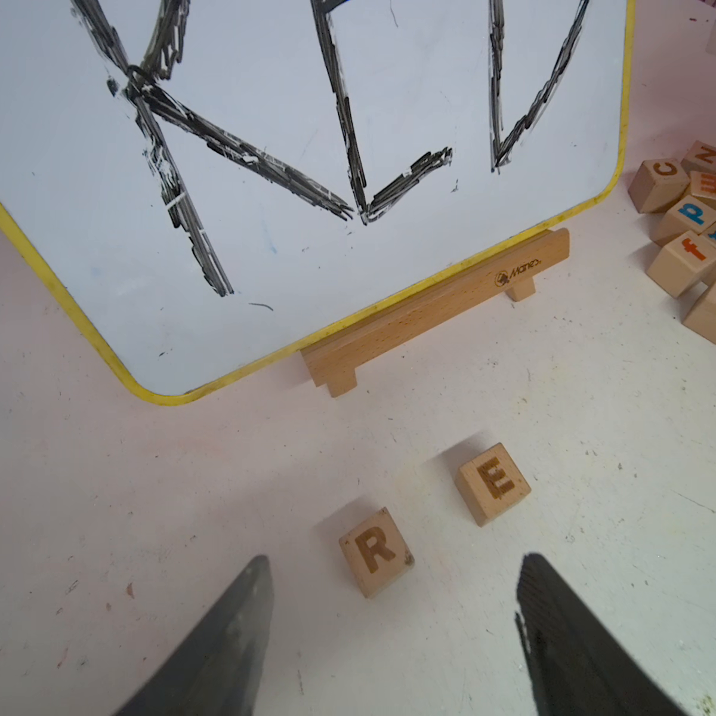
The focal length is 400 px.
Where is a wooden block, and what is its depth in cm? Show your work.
Position in the image: (376, 550)
Edges: (349, 567), (403, 538)
Size in pixels = √((403 - 349)² + (567 - 538)²) = 61 px
Physical size ≈ 3.0 cm
Distance = focal length · physical size / size in pixels = 400 · 3.0 / 61 = 19.7 cm
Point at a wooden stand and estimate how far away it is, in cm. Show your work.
Position in the image: (507, 272)
Edges: (312, 377), (568, 245)
Size in pixels = √((568 - 312)² + (377 - 245)²) = 288 px
Physical size ≈ 18.5 cm
Distance = focal length · physical size / size in pixels = 400 · 18.5 / 288 = 25.7 cm
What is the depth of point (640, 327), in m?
0.295
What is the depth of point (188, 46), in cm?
16.2
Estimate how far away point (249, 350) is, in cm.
22.7
